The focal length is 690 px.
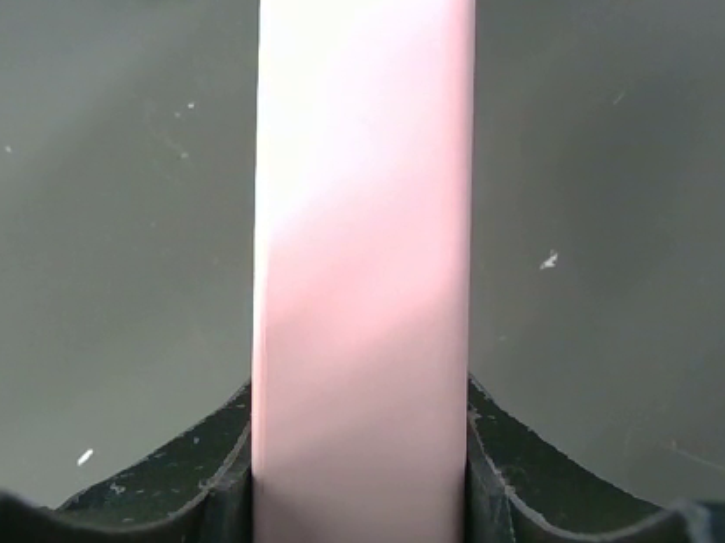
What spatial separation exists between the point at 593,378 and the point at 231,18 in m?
0.198

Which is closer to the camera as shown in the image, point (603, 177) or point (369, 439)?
point (369, 439)

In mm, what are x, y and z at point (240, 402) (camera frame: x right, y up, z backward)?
(-20, -22, -115)

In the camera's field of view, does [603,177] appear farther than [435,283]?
Yes

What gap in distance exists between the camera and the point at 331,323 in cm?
8.4

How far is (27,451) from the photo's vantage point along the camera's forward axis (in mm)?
272

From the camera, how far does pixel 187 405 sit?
25.2 cm

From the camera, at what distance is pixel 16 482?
10.63 inches

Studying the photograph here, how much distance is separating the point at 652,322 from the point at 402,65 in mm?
154

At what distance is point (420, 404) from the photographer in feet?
0.276

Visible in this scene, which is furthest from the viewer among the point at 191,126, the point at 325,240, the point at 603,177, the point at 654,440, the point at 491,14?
the point at 191,126

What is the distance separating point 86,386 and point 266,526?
0.209 metres

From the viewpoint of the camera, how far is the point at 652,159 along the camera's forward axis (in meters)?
0.216

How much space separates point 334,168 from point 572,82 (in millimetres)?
172

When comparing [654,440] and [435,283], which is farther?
[654,440]

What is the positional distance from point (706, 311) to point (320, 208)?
0.531 ft

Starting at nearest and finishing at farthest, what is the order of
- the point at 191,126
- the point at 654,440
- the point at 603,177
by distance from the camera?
1. the point at 654,440
2. the point at 603,177
3. the point at 191,126

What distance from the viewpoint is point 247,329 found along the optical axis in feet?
0.821

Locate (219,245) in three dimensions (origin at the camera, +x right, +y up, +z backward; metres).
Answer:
(-0.054, 0.010, -0.261)

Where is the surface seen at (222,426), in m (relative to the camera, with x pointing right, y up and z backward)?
(-0.021, -0.023, -0.103)

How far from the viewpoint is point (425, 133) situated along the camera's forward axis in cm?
8.4

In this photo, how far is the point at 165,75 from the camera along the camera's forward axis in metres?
0.286

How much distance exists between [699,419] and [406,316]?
152mm
